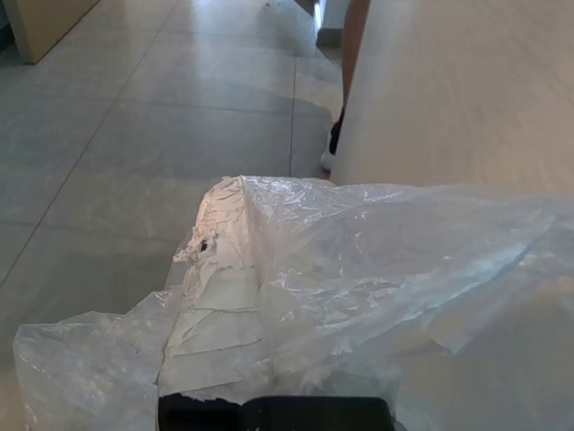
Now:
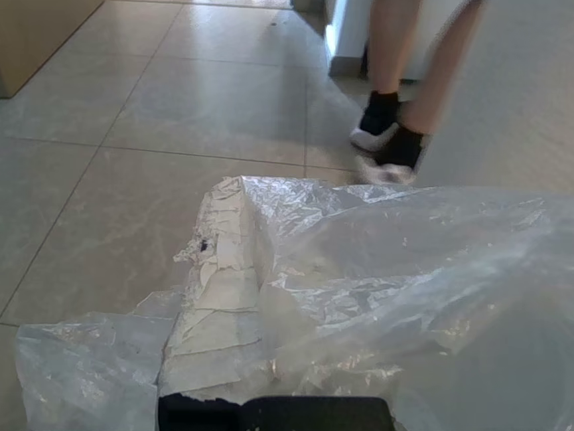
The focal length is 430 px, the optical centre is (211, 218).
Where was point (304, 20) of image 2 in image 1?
[295, 1]
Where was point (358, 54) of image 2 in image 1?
[340, 26]
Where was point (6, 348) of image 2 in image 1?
[46, 242]
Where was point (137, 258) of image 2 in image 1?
[151, 180]
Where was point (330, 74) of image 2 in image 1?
[317, 44]
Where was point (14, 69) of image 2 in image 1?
[38, 38]
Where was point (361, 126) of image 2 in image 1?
[341, 84]
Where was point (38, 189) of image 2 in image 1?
[65, 132]
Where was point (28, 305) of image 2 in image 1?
[62, 213]
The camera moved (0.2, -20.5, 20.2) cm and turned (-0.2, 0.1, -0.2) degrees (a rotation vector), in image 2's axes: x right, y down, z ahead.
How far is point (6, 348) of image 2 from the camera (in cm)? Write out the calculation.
Match in image 1: (46, 242)
Lens distortion: small
Without the rotation = (46, 242) rotated by (0.2, -0.1, 0.2) degrees = (45, 240)
Shift in y = 240 - 348 = -108 px
Pixels from centre = 240 - 218 = 22 px
Depth = (focal length · move down - pixels from centre · move ahead) / shift = (430 · (-20.5) - 22 · 20.2) / (-108) = (-8815 - 444.4) / (-108) = -9259.4 / (-108) = 85.7 cm
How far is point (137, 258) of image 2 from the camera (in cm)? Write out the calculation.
Match in image 1: (151, 180)
Lens distortion: small
Without the rotation = (151, 180) rotated by (0.2, -0.1, 0.2) degrees = (150, 178)
Shift in y = 178 - 258 = -80 px
Pixels from centre = 178 - 218 = -40 px
Depth = (focal length · move down - pixels from centre · move ahead) / shift = (430 · (-20.5) - (-40) · 20.2) / (-80) = (-8815 - (-808)) / (-80) = -8007 / (-80) = 100.1 cm
